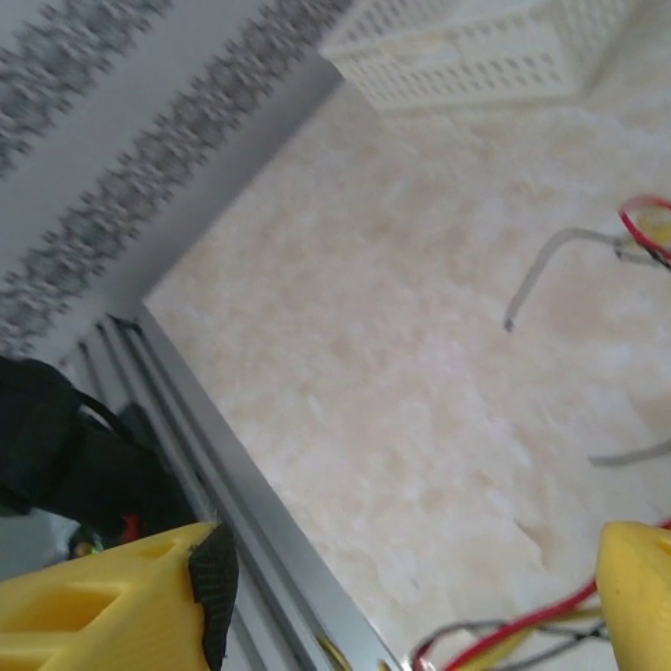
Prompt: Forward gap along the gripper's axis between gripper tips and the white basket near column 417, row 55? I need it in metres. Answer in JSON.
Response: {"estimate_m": 0.424}

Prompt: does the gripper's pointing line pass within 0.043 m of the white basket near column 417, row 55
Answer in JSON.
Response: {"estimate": false}

